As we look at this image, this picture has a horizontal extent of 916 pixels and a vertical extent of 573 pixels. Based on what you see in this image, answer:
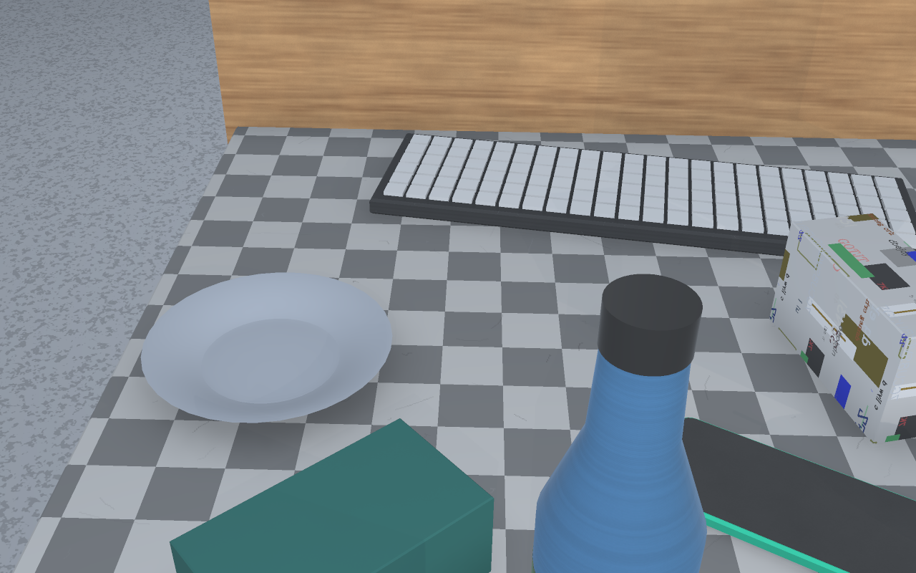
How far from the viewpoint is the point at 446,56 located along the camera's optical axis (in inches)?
35.22

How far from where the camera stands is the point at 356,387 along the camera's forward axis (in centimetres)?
58.9

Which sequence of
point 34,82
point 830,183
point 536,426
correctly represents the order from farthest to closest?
point 34,82 > point 830,183 > point 536,426

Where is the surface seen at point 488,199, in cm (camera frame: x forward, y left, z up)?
(78.9, -2.4, 7.0)

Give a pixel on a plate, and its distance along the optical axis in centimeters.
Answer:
(266,347), 64.6 centimeters

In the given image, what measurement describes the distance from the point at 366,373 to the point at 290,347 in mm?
71

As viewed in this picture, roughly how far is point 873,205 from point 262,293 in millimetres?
485

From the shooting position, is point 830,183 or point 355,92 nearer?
point 830,183

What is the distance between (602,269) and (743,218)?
126 mm

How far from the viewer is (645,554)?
32.0 centimetres

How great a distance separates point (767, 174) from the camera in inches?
32.67

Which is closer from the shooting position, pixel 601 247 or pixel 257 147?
pixel 601 247

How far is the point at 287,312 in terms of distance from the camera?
2.215 ft

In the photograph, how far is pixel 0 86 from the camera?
2816mm

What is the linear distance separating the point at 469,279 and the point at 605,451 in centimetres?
41.4

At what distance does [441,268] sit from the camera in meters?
0.735

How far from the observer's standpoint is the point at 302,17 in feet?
2.880

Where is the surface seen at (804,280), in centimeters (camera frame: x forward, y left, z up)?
(63.3, -22.4, 0.4)
